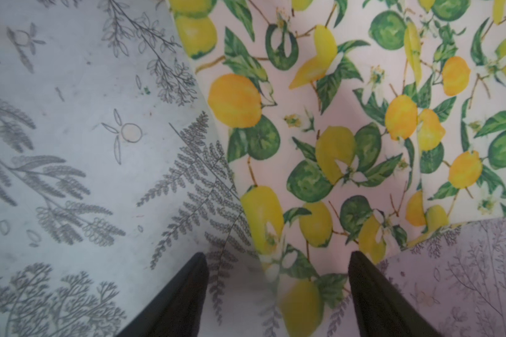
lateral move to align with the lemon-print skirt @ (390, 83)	5.9 cm right
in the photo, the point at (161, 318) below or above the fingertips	below
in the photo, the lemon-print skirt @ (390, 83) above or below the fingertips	above
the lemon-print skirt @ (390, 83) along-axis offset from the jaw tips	4.6 cm
